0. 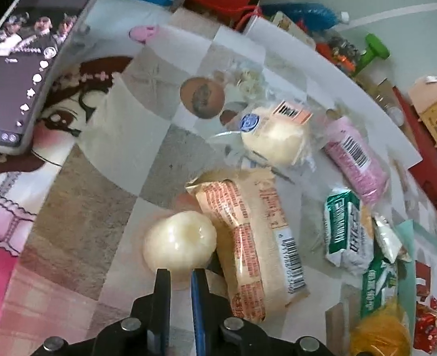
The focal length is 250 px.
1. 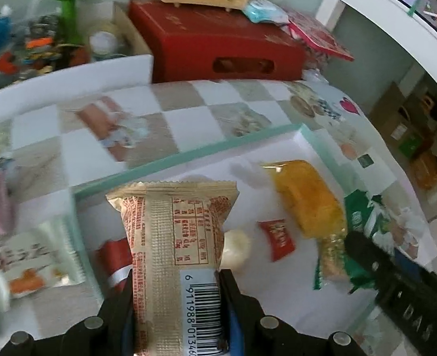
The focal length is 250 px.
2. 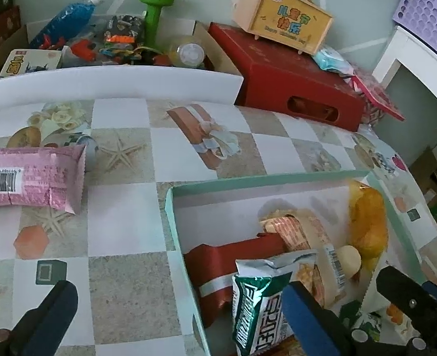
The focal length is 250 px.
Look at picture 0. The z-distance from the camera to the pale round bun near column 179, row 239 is 112 mm.
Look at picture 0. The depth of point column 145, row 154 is 160 mm.
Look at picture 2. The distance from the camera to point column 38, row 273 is 136 mm.
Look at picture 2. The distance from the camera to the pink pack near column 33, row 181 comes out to 148 mm.
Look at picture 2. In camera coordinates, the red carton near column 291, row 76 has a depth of 421 mm.
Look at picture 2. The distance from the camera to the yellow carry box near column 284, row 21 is 476 mm.
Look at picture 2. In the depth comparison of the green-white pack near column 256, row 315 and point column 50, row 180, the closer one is the green-white pack near column 256, row 315.
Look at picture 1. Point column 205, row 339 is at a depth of 81 mm.
